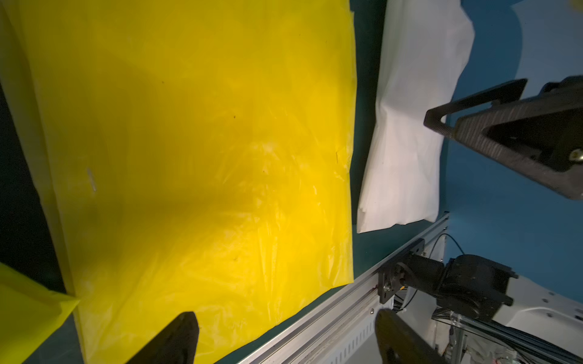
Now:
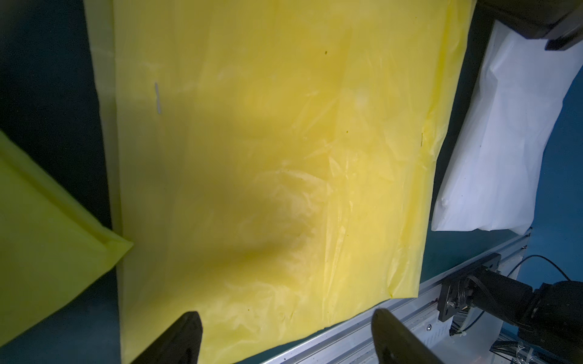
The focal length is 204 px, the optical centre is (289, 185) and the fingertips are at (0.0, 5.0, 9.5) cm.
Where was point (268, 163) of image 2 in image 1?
[198, 210]
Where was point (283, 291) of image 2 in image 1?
[229, 306]
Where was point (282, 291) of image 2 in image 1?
[228, 306]
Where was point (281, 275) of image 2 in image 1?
[225, 294]
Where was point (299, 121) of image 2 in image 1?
[220, 172]
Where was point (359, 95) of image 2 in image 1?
[270, 141]
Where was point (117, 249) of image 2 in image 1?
[67, 306]
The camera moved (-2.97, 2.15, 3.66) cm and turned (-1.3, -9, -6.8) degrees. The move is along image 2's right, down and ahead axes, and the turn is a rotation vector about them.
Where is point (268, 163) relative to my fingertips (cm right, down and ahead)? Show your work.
Match in image 1: (198, 210)
Lens distortion: small, but non-square pixels can throw off triangulation
Estimated depth ~ 12.4 cm
Right of the camera = (x - centre x) * depth / focal length = (268 - 289) * 12.4 / 204 = -1.3 cm
Down from the camera = (y - centre y) * depth / focal length = (163 - 185) * 12.4 / 204 = -1.3 cm
Offset = (right, down, depth) - fingertips = (-1.3, -1.3, 12.4) - (0.0, 5.0, 9.5) = (-1.3, -6.3, 2.9) cm
Would closing now pinch that exact spot? no
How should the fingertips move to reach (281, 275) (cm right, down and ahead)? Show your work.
Match in image 1: (225, 294)
Lens distortion: small
Without the rotation = (225, 294) rotated by (1.3, 9, 6.8) degrees = (248, 278)
Parallax in x = 248 - 281 = -33 px
Pixels from centre = 248 - 289 = -41 px
Depth = (focal length * move right - pixels from centre * move ahead) / parallax = (204 * (-2.97) - (-41) * 3.66) / (-33) = (-605.88 - (-150.06)) / (-33) = -455.82 / (-33) = 13.8 cm
Right of the camera ~ -0.5 cm
Down from the camera ~ 5.7 cm
Offset = (right, down, depth) - fingertips = (-0.5, 5.7, 13.8) - (0.0, 5.0, 9.5) = (-0.5, 0.7, 4.3) cm
Would closing now pinch that exact spot? no
